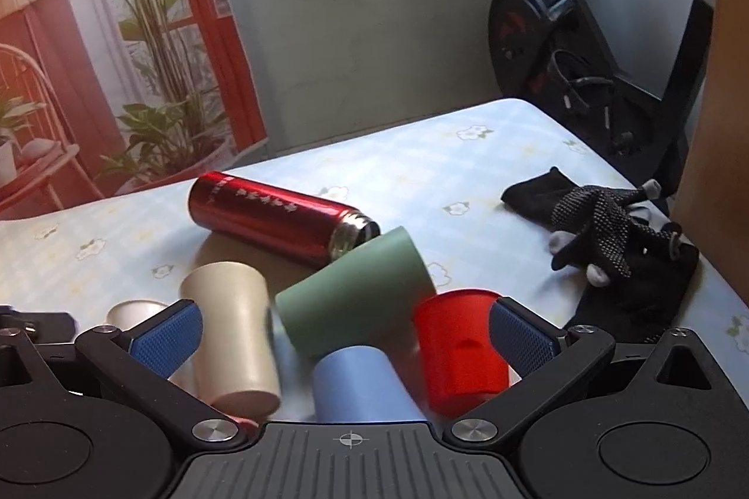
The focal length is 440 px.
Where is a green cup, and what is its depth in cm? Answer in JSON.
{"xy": [355, 302], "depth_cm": 29.6}
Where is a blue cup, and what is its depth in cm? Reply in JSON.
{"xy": [363, 385], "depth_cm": 24.5}
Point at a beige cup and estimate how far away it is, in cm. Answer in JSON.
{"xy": [234, 344], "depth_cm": 29.1}
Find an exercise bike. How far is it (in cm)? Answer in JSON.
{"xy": [573, 34], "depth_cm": 93.9}
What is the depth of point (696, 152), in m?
0.321
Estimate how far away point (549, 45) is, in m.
1.021
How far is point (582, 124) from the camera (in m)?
0.845
